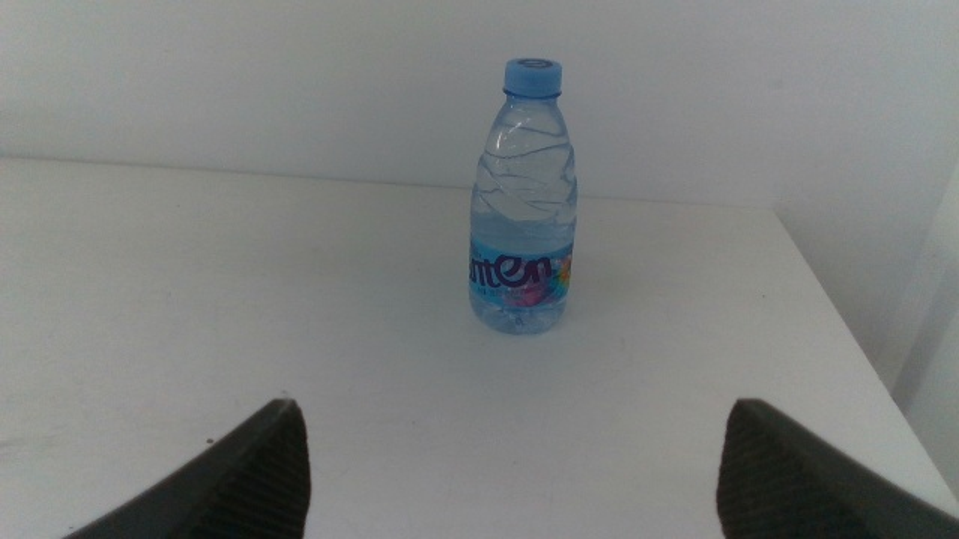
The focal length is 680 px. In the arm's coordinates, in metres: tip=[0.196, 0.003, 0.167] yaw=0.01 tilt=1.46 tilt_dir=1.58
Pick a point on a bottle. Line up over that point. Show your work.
Bottle: pixel (525, 187)
Going straight down, the gripper lands: below the image
Error right in the image ≈ 0.022 m
Error up in the image ≈ 0.280 m
Image right, in the arm's axes = (cos(yaw), sin(yaw)) = (cos(0.01), sin(0.01)) = (1.000, 0.010)
Image up, in the arm's axes = (-sin(yaw), cos(yaw)) = (-0.010, 1.000)
Move = error right × image right + error up × image up = 0.022 × (1.000, 0.010) + 0.280 × (-0.010, 1.000) = (0.019, 0.280) m
Target = tip + move = (0.196, 0.003) + (0.019, 0.280) = (0.215, 0.283) m
Length of the move = √(0.019² + 0.280²) = 0.281 m
Lined up before the move (within 0.02 m)? 0.281 ≥ 0.02, so no
